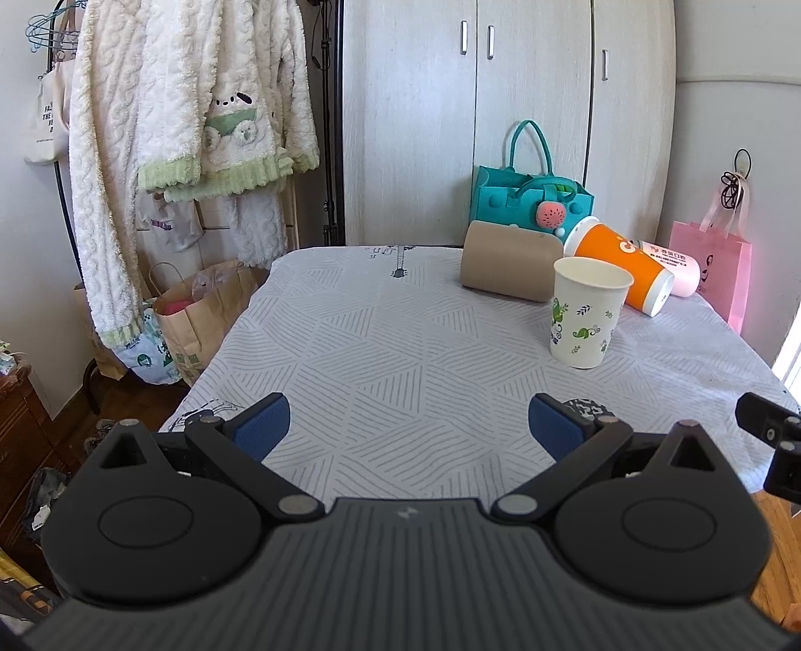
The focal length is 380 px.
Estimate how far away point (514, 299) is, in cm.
39.8
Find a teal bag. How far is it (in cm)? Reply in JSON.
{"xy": [530, 201], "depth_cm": 79.5}
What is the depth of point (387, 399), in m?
0.261
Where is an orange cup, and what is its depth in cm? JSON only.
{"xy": [628, 256], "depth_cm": 37.8}
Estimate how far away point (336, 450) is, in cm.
21.8
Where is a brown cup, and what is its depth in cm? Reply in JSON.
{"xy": [510, 261], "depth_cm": 36.9}
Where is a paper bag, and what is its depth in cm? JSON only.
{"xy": [200, 311], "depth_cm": 84.8}
